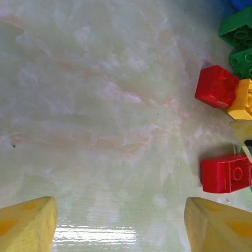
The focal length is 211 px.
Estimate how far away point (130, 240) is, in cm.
17.9
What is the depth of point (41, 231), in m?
0.078
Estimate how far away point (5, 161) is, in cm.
13.7
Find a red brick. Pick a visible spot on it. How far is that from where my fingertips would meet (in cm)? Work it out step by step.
Where the fingertips would meet: pixel (120, 194), depth: about 9.5 cm
Red brick: pixel (224, 172), depth: about 20.4 cm
Ahead = object depth - fingertip depth = 20.4 - 9.5 = 10.9 cm
Right of the fingertips: about 10.2 cm
Down from the fingertips: about 1.3 cm
Total distance = sqrt(ahead^2 + right^2 + down^2) = sqrt(10.9^2 + 10.2^2 + 1.3^2) = 15.0 cm
